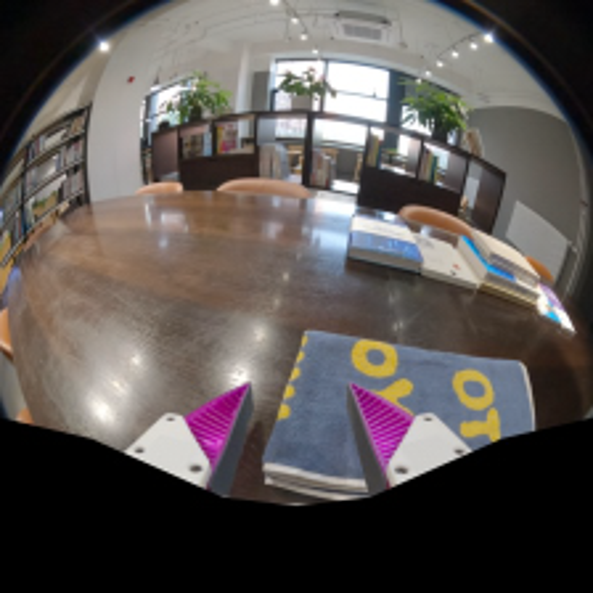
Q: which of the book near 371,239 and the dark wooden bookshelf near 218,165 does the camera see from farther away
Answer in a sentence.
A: The dark wooden bookshelf lies farther out.
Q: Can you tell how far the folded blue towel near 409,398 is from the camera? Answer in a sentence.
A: It's 195mm away.
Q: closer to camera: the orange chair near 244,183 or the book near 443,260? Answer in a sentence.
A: The book is closer.
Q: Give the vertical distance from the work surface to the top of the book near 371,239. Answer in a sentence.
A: Its top is 32mm up.
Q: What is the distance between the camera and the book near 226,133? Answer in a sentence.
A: It's 1394mm away.
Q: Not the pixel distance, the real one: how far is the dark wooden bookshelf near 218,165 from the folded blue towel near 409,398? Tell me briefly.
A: Close to 1873mm.
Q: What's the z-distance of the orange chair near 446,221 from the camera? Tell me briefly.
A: Depth: 741mm.
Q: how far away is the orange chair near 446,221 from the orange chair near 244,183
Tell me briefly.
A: 818mm or so.
